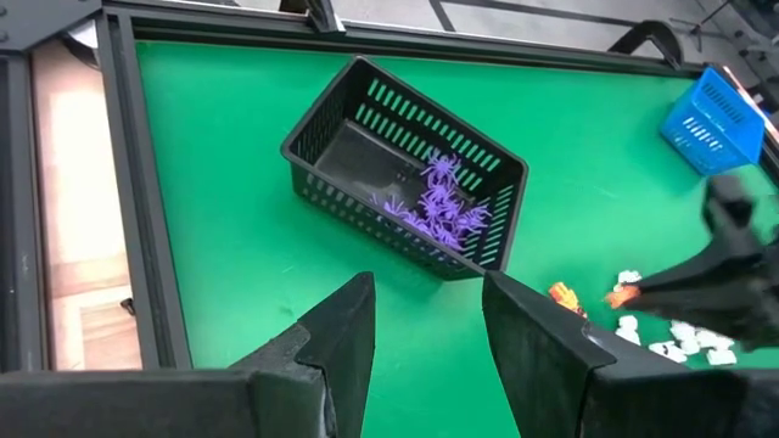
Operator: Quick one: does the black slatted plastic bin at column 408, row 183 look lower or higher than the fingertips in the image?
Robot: higher
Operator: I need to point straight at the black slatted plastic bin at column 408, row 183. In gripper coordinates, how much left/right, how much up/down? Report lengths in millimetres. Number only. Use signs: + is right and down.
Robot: 1, 21
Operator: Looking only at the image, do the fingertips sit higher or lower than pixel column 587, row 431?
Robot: higher
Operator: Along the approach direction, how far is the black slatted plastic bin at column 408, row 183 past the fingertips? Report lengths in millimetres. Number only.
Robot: 207
